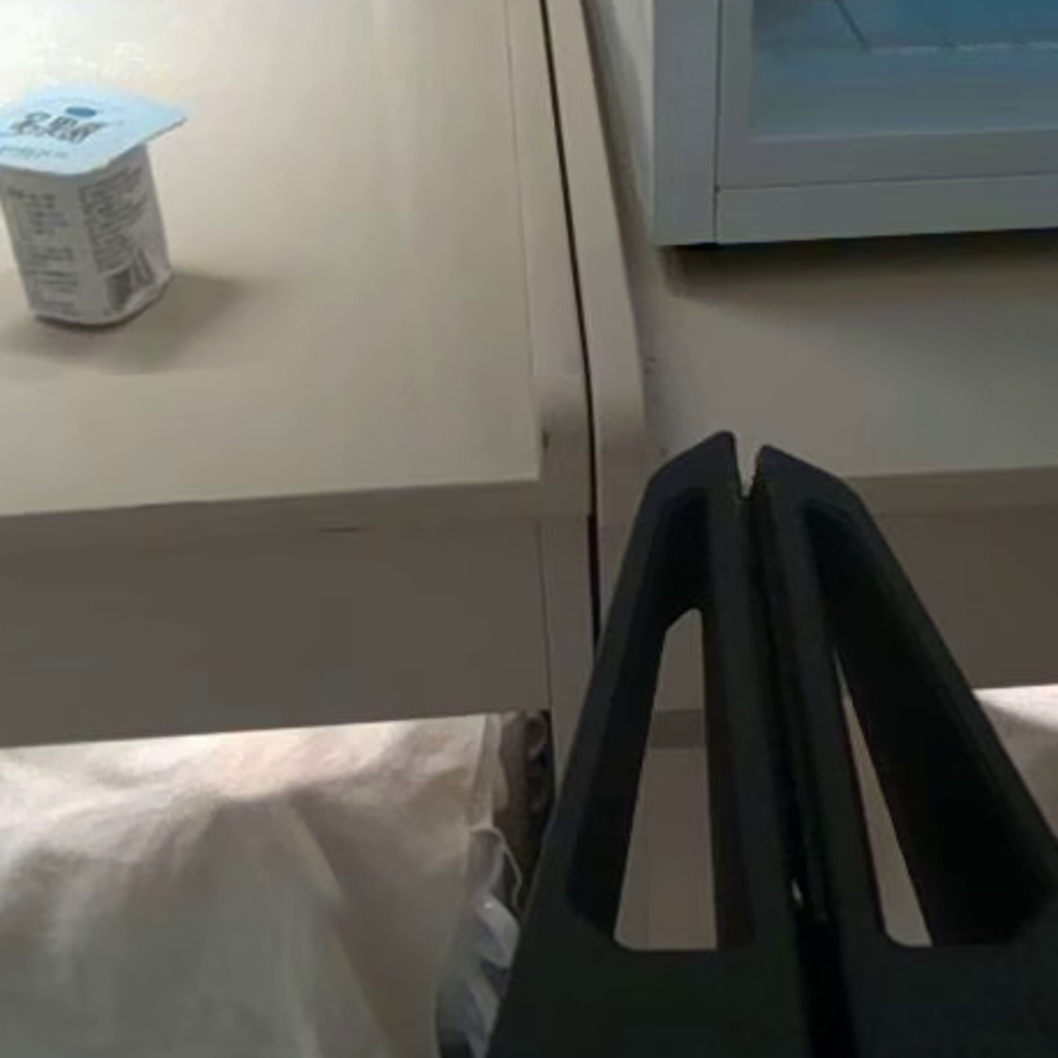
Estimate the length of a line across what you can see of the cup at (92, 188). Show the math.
True span ≈ 7.9 cm
Edge pixels: (34, 92), (158, 298)
Span in the image = √((158 − 34)² + (298 − 92)²) = 240 px
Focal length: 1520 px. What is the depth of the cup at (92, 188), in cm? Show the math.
Distance = focal length × true span / span in the image = 1520 × 7.9 / 240 = 50.0 cm
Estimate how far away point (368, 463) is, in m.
0.45
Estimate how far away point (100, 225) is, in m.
0.49
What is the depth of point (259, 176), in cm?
61.2
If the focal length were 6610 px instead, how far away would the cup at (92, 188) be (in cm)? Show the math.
Distance = focal length × true span / span in the image = 6610 × 7.9 / 240 = 217.6 cm
